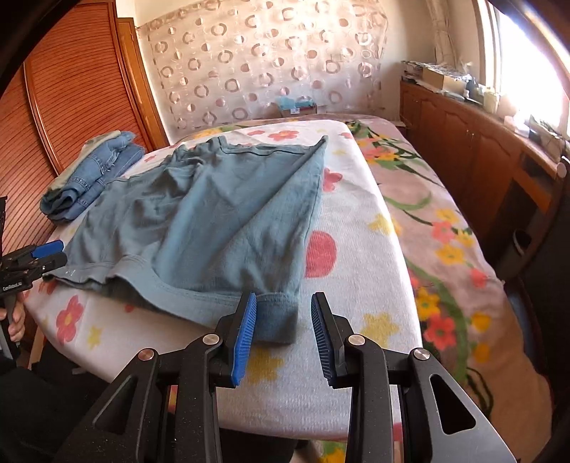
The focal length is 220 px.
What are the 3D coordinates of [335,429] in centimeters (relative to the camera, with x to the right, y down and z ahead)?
(2.7, 9.6, 8.4)

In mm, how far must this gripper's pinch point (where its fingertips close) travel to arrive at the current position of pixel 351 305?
42

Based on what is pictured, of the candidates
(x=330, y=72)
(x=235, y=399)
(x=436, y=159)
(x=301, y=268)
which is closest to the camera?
(x=235, y=399)

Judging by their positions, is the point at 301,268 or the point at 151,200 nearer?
the point at 301,268

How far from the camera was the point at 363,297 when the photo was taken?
0.135m

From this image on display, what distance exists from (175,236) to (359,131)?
1200 mm

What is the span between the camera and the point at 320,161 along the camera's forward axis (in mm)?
245

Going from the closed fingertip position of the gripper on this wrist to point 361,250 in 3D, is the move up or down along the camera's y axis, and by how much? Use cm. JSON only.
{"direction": "up", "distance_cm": 3.2}

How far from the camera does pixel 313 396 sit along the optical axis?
0.099 m

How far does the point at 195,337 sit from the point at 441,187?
0.851 metres

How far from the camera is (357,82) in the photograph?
1542 mm

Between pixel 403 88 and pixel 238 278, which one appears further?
pixel 403 88

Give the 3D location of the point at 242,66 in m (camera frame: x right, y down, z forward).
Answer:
(-0.377, -1.616, 1.516)

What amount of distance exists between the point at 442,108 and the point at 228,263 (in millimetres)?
1710

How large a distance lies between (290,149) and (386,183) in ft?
1.721

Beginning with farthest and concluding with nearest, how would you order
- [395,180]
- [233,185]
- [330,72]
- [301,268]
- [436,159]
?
[330,72]
[436,159]
[395,180]
[233,185]
[301,268]

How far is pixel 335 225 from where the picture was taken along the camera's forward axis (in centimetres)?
18.4

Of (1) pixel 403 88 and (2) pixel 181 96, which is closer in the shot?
(1) pixel 403 88

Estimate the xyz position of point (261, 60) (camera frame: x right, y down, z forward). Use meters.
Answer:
(-0.203, -1.645, 1.481)

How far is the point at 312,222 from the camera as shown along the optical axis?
7.09 inches

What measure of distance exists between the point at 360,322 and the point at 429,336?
0.338m

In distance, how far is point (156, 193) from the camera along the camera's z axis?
0.891ft

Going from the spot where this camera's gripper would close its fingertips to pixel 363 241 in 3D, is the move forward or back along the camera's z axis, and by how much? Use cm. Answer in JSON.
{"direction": "forward", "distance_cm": 3.8}

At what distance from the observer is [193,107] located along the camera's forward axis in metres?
1.806

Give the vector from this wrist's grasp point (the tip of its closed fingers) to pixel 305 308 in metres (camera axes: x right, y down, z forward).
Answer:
(0.013, 0.004, 0.008)

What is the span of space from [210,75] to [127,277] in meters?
2.223

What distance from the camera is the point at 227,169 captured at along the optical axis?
27.8 cm
